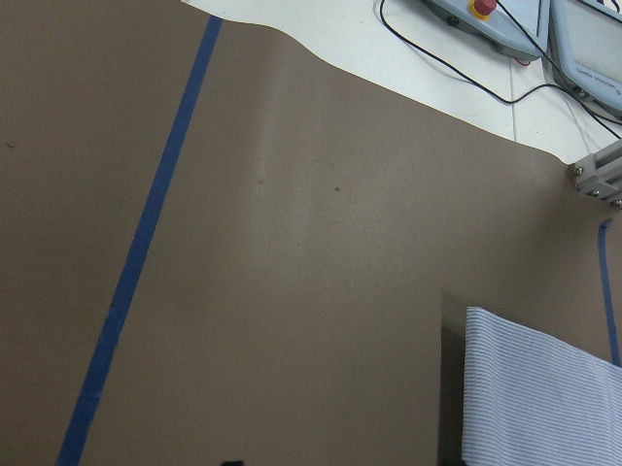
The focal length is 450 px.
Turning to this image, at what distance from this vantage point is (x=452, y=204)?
1.251ft

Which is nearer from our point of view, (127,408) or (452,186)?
(127,408)

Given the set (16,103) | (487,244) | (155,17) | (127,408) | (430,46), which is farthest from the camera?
(430,46)

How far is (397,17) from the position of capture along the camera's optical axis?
612mm

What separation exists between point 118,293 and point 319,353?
127mm

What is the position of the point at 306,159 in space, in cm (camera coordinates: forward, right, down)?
(34.0, -0.4, -5.7)

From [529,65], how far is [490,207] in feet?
1.353

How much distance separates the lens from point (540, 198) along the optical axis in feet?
1.395

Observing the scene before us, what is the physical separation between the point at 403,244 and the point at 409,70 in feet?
1.079

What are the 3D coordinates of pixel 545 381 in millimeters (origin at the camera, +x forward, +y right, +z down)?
(347, 180, 112)

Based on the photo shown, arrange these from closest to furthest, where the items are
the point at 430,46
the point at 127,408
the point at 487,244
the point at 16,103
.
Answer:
the point at 127,408, the point at 16,103, the point at 487,244, the point at 430,46

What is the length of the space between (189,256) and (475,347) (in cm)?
21.1

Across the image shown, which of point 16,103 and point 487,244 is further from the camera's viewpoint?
point 487,244

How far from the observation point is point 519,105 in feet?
2.121

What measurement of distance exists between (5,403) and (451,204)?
331 mm

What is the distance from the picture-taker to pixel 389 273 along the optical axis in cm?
33.3

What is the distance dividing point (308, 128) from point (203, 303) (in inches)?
6.28

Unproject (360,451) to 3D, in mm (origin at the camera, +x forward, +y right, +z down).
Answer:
(279, 30, 134)

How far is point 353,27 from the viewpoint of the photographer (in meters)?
0.572

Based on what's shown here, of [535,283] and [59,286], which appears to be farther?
[535,283]

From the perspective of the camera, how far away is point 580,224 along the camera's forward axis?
0.434 m

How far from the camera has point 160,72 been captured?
31.9 centimetres

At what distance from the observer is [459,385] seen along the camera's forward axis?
1.060 ft
